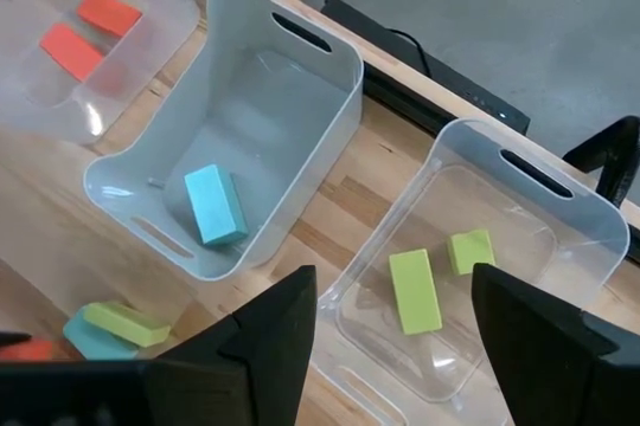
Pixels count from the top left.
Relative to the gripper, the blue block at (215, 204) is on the left.
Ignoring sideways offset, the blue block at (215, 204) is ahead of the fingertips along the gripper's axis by 7.9 inches.
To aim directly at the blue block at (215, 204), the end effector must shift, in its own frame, down.
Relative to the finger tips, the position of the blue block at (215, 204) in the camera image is higher.
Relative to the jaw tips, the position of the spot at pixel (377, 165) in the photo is higher.
